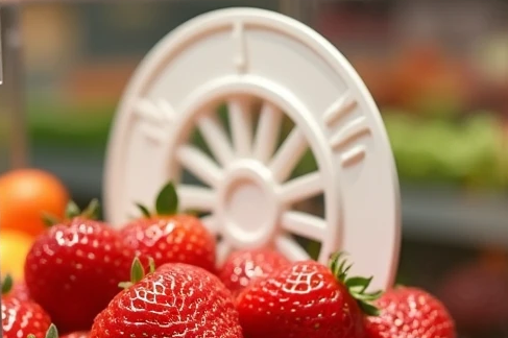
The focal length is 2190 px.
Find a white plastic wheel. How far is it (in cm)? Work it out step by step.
Position in the image: (260, 142)
Edges: (134, 73), (398, 216)
Size in the image = √((398 − 134)² + (216 − 73)²) = 300 px
True size ≈ 10.0 cm
Distance from the camera = focal length × true size / size in the image = 2190 × 10.0 / 300 = 73.0 cm
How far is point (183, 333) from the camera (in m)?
0.61
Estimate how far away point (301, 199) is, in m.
0.71
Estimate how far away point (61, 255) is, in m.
0.66
